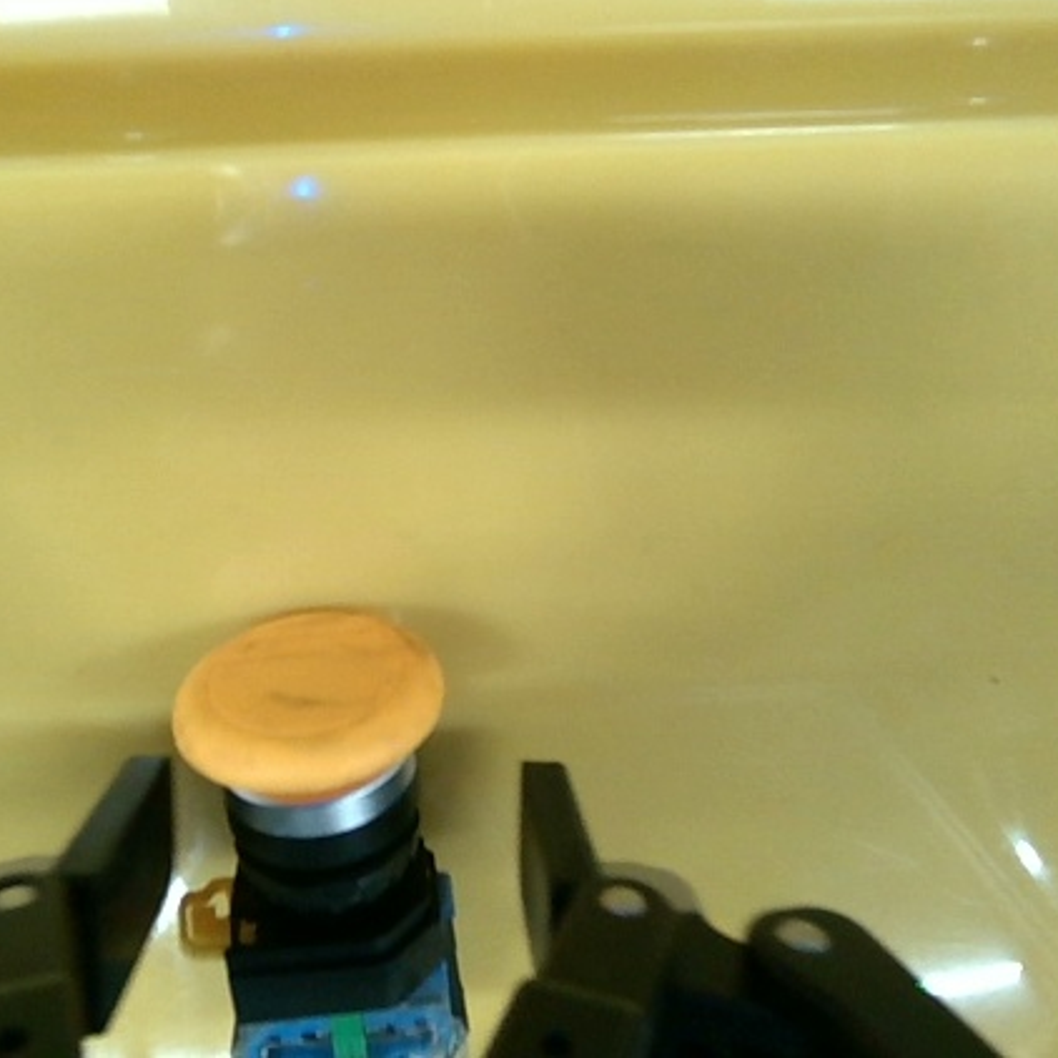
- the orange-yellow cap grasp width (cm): 3.9
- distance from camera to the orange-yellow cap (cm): 14.0
